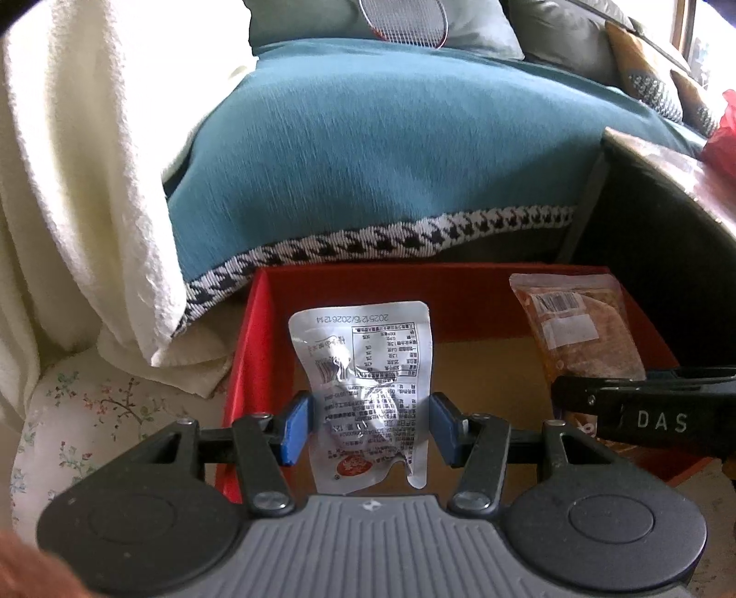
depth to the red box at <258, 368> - 0.185 m
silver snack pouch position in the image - <363, 391>
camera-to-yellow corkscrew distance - Not found
